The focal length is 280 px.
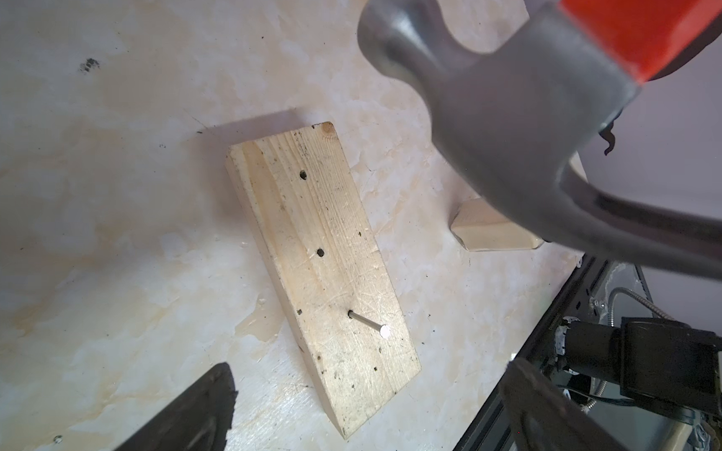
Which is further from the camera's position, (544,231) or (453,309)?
(453,309)

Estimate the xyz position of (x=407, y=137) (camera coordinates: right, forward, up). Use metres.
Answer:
(0.051, 0.301, 0.089)

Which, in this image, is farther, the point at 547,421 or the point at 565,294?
the point at 565,294

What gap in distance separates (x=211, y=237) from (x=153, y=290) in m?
0.04

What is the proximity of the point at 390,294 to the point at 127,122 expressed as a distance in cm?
21.5

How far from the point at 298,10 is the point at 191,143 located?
15.2cm

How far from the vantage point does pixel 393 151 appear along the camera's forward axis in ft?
0.95

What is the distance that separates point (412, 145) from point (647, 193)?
1.670 feet

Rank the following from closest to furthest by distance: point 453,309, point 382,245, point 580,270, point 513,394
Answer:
point 513,394, point 382,245, point 453,309, point 580,270

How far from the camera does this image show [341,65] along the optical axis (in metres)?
0.27

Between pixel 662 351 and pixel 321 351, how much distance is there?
347 millimetres

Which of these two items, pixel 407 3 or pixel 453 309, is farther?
pixel 453 309

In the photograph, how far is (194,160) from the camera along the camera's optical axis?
0.20 m

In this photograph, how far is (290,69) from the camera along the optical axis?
0.24 meters

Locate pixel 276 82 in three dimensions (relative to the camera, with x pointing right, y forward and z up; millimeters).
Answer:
(-71, 237, 114)

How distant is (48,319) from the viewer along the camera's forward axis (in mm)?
161

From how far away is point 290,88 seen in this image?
0.24 meters

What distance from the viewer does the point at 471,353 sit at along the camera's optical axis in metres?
0.31

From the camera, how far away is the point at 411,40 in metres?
0.07

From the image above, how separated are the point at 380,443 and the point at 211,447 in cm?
21.4

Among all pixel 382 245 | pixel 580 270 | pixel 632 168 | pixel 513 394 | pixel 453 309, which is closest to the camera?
pixel 513 394

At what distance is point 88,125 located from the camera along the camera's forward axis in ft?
0.58

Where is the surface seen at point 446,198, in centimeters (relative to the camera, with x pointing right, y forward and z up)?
(9.8, 31.9, 2.9)
